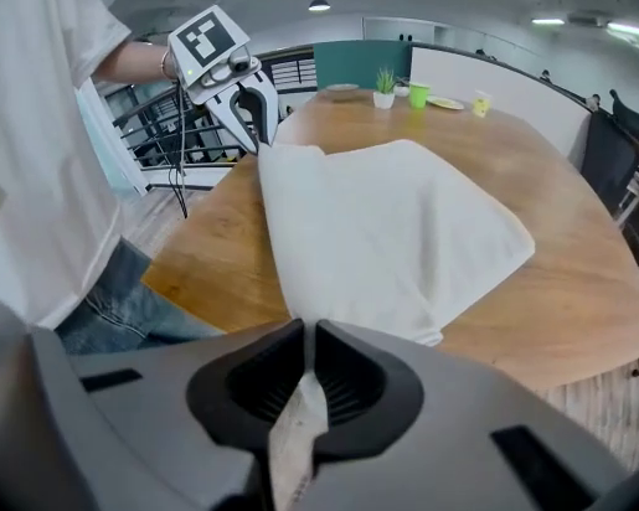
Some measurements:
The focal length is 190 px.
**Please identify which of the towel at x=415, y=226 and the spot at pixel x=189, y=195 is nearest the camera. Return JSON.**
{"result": "towel at x=415, y=226"}

